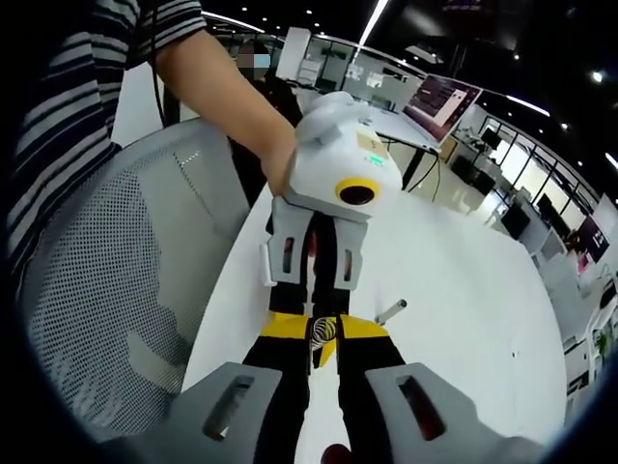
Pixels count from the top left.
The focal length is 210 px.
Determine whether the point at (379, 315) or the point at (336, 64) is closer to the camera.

The point at (379, 315).

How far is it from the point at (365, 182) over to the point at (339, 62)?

555.7 centimeters.

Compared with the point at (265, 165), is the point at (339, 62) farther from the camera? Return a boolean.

True

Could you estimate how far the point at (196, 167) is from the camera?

22.3 centimeters.

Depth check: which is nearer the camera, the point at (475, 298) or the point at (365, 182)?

The point at (365, 182).

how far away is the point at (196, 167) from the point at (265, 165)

10.4 centimeters.

